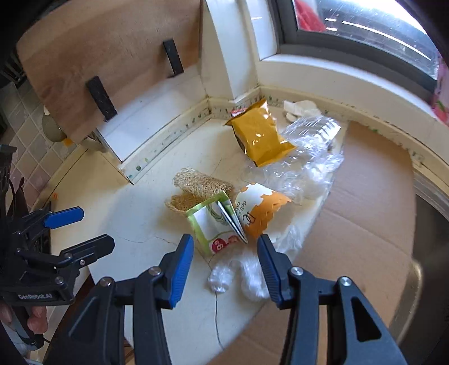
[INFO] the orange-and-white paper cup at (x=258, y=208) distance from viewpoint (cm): 16.4
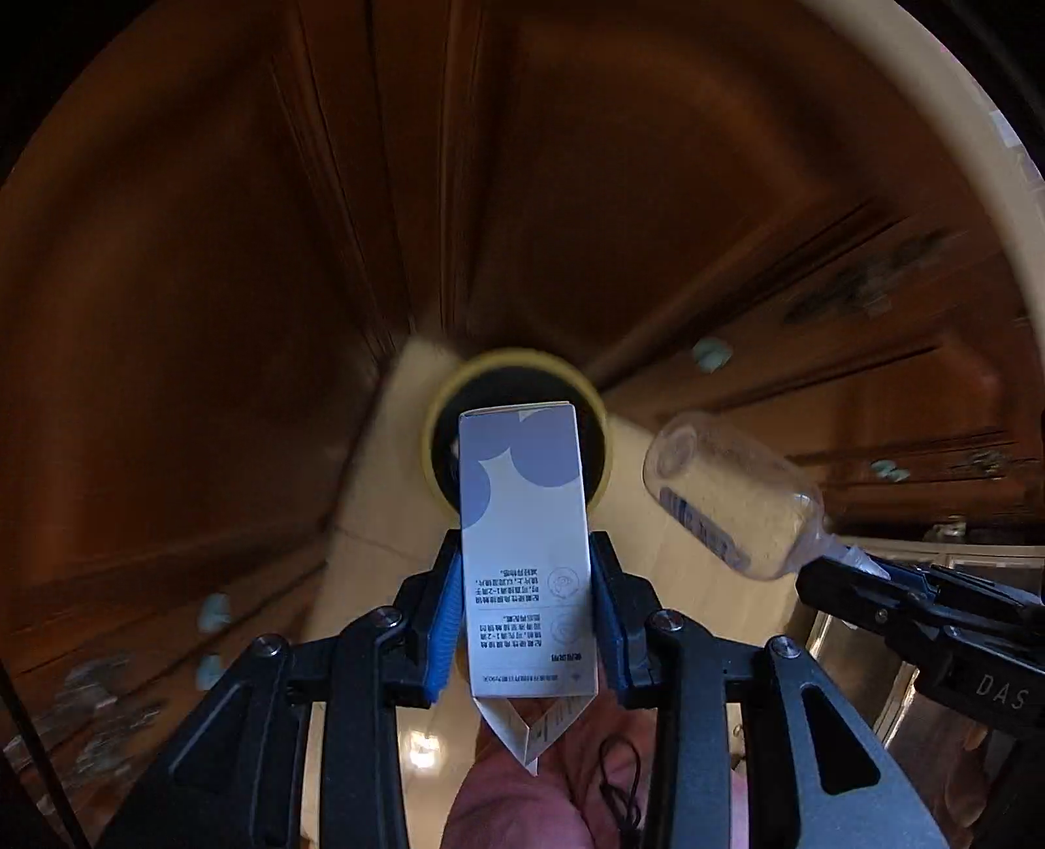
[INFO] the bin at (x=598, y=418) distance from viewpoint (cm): 52.5
